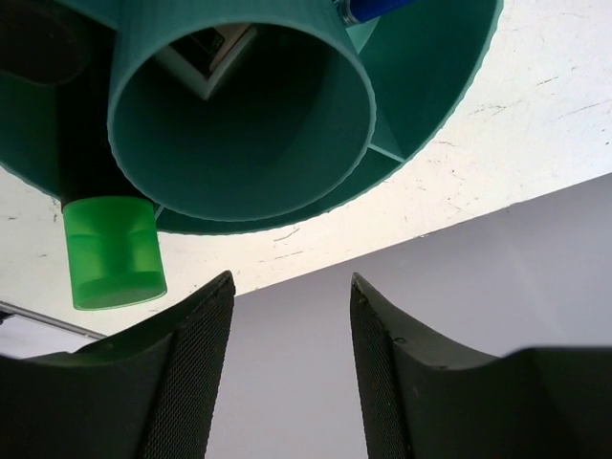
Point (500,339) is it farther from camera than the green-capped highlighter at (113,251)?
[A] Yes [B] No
[A] Yes
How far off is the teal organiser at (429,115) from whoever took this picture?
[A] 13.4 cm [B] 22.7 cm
[A] 13.4 cm
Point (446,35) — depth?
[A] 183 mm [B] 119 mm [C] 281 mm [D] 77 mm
[B] 119 mm
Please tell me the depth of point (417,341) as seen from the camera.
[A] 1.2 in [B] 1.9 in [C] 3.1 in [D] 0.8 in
[C] 3.1 in
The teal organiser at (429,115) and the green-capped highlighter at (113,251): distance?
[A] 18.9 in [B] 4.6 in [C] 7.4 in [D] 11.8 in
[B] 4.6 in
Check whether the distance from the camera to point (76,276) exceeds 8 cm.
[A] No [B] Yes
[B] Yes
